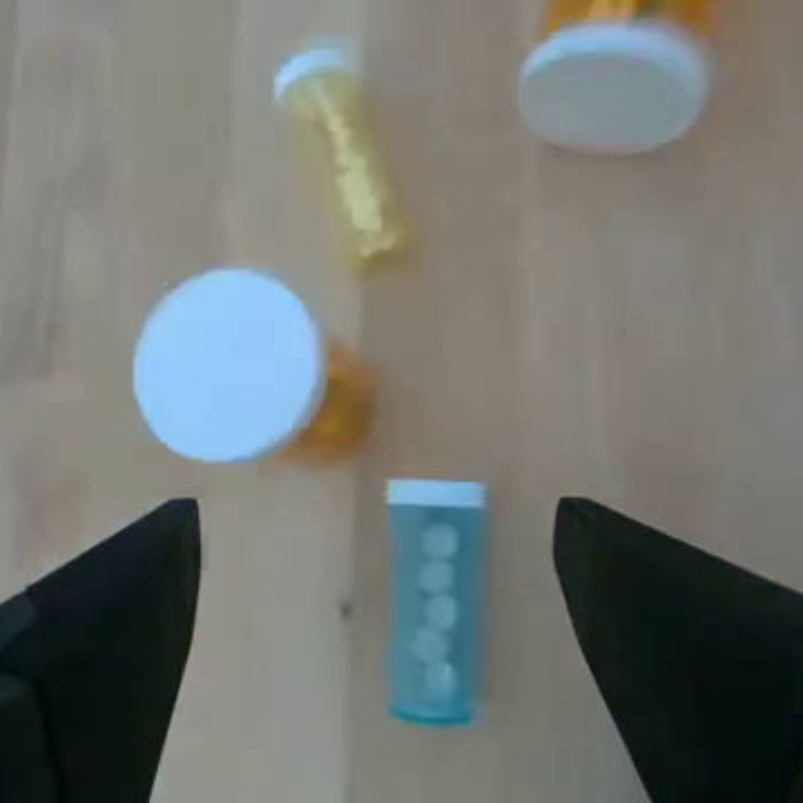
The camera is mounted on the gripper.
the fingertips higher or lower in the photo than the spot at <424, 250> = lower
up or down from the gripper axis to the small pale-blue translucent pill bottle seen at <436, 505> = down
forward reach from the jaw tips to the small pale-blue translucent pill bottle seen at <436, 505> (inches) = 2.6
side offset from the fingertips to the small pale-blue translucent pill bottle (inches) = 0.8 to the right
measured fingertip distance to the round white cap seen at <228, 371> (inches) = 2.5
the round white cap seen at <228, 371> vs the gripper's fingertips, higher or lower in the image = higher
